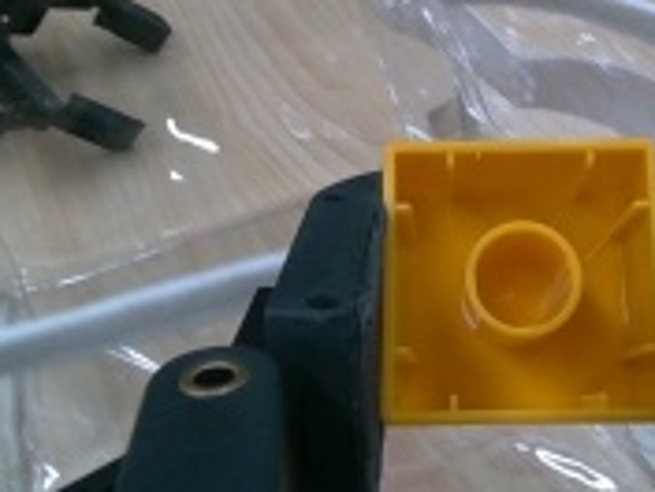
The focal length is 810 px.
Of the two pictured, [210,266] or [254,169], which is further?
[254,169]

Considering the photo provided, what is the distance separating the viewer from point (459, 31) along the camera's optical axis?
22.8cm

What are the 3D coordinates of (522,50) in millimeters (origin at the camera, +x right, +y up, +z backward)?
(57, 57, -229)

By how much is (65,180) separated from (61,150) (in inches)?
0.84

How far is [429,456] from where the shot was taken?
329 millimetres

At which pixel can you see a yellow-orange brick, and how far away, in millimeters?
(526, 285), 102 millimeters

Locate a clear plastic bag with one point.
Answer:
(31,195)

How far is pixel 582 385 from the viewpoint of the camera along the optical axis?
9.5 cm

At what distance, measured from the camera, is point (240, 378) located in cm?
7.3

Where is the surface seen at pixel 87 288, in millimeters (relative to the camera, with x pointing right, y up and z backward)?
(-110, -19, -403)

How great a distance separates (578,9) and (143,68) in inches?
13.73

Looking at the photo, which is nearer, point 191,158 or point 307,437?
point 307,437

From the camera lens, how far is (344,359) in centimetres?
7.5

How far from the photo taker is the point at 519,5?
7.31 inches

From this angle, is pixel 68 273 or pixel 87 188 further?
pixel 87 188

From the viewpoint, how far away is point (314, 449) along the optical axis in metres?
0.078

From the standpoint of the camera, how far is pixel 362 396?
3.04 inches

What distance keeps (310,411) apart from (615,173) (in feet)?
0.162

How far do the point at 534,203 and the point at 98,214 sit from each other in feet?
1.152
